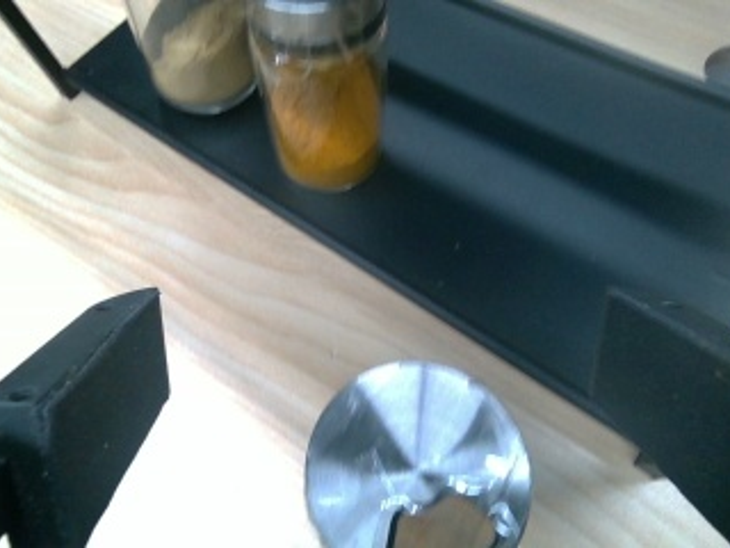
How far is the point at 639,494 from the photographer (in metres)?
0.225

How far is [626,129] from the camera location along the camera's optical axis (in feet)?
1.000

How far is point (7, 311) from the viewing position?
27.1 cm

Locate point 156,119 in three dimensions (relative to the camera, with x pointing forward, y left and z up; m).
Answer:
(0.317, 0.138, 0.102)

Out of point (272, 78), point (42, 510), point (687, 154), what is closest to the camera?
point (42, 510)

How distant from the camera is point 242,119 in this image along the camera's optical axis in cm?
31.4

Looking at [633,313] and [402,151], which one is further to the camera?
[402,151]

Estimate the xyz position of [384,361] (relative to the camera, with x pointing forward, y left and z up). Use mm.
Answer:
(253, -9, -45)

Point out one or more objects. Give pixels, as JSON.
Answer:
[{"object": "shiny metal lid", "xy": [418, 455]}]

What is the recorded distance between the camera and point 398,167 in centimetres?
29.5

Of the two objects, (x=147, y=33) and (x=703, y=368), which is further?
(x=147, y=33)

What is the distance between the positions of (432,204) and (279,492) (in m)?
0.170

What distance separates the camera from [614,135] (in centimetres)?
30.3

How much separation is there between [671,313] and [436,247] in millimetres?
191

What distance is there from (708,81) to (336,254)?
25.4 cm

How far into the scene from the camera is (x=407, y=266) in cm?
26.8

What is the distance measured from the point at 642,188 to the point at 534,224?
2.58 inches

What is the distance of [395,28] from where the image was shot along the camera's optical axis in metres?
0.344
